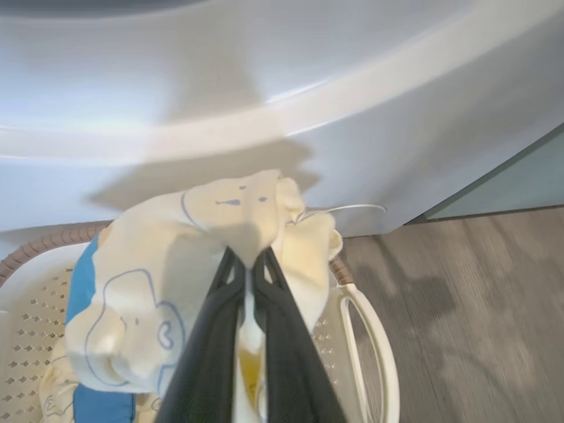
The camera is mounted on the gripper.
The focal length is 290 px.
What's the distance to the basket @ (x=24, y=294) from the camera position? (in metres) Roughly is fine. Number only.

0.21

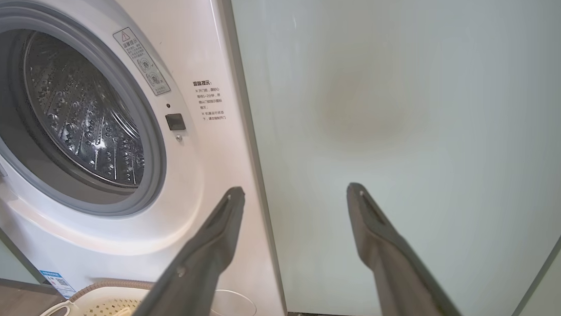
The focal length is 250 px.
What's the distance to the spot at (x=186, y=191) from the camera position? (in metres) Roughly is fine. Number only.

0.39

